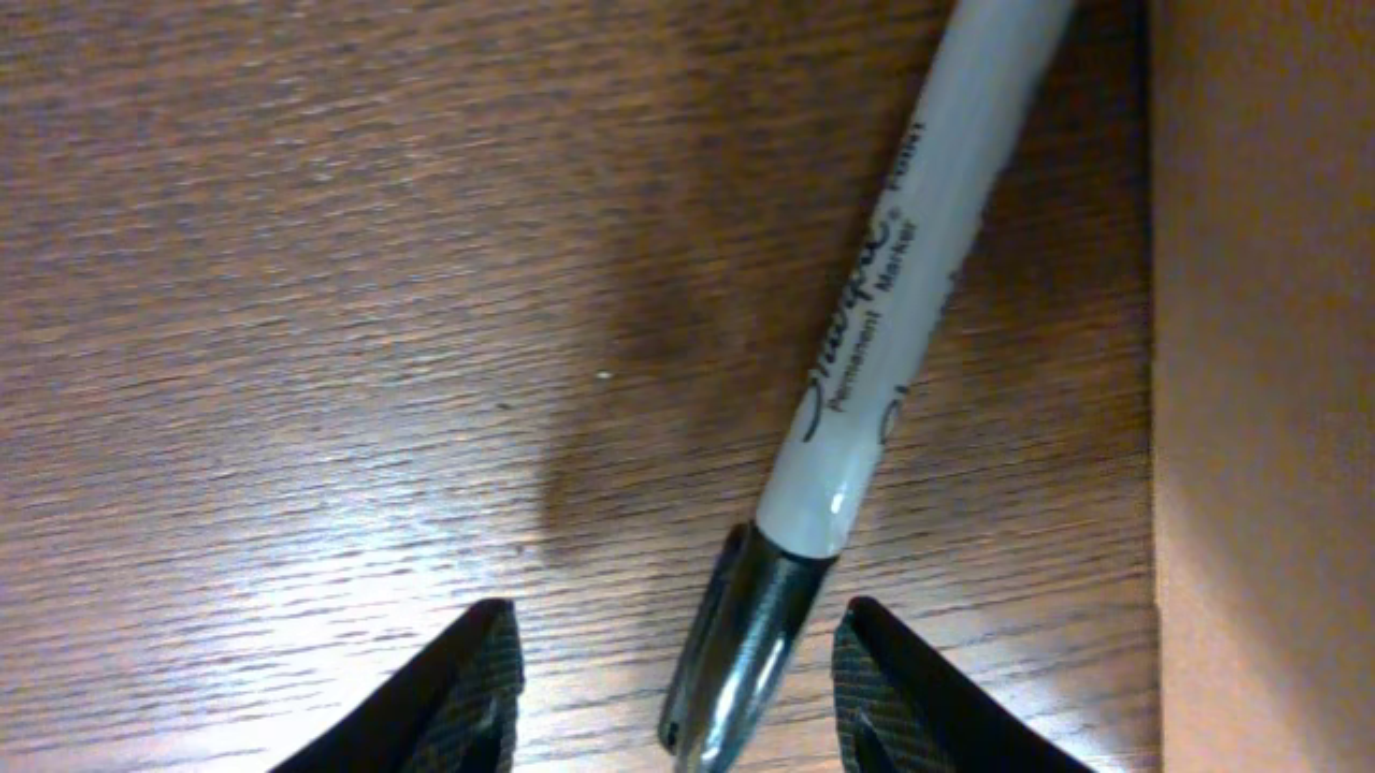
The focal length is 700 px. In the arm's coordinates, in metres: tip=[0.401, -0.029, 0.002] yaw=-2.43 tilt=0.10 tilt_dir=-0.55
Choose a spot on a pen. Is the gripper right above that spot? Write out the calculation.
Pen: at (1000, 39)
Spot straight below the gripper: (686, 594)
Offset right in the image ≈ 0.034 m
Offset up in the image ≈ 0.074 m
Image right, in the arm's axes = (cos(yaw), sin(yaw)) = (cos(-2.43), sin(-2.43)) = (-0.757, -0.653)
Image up, in the arm's axes = (-sin(yaw), cos(yaw)) = (0.653, -0.757)
Move = offset right × image right + offset up × image up = 0.034 × (-0.757, -0.653) + 0.074 × (0.653, -0.757) = (0.023, -0.078) m
Target = tip + move = (0.401, -0.029) + (0.023, -0.078) = (0.424, -0.107) m
Distance to move = √(0.023² + (-0.078)²) = 0.081 m
Lined up (within 0.02 m)? 0.081 ≥ 0.02, so no
